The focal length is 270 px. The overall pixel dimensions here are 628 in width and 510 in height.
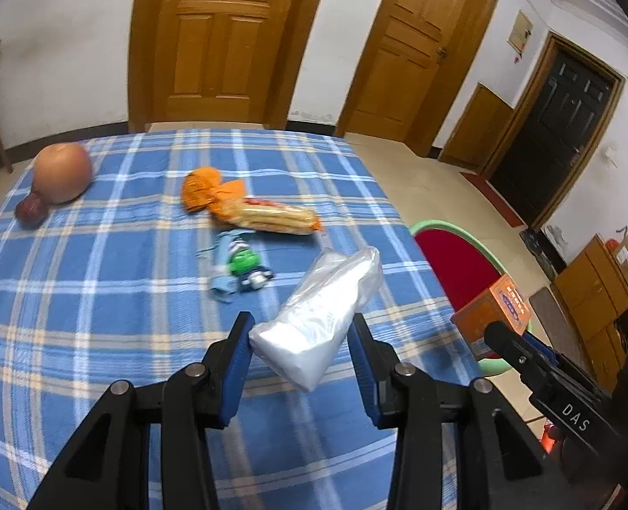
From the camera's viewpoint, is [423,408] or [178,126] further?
[178,126]

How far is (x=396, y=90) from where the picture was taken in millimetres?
1733

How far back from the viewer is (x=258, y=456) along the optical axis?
125 millimetres

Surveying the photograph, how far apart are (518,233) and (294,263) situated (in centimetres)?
243.3

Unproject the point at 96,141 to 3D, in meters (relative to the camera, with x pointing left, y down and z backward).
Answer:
(0.325, -0.171, -0.272)

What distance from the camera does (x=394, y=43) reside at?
138.3 centimetres

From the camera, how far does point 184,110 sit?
1.377 m

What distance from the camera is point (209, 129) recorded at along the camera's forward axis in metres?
0.346

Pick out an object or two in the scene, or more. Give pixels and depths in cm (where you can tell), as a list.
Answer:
- onion [62,173]
- small dark red fruit [30,212]
- orange snack wrapper [260,212]: 21.5 cm
- blue plaid tablecloth [91,294]: 15.2 cm
- folded clear plastic bag [325,311]

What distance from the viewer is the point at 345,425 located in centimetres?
15.2

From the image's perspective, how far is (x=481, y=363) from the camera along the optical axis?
8.92 inches

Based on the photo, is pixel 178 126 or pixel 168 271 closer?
pixel 168 271

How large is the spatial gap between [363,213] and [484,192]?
2.476 metres

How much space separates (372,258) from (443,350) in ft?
0.504

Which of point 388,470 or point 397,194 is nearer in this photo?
point 388,470

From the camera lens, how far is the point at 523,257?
157.1cm

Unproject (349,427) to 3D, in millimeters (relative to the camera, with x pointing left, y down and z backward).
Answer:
(-25, 116, -151)

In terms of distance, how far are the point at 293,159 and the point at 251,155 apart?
0.057 meters
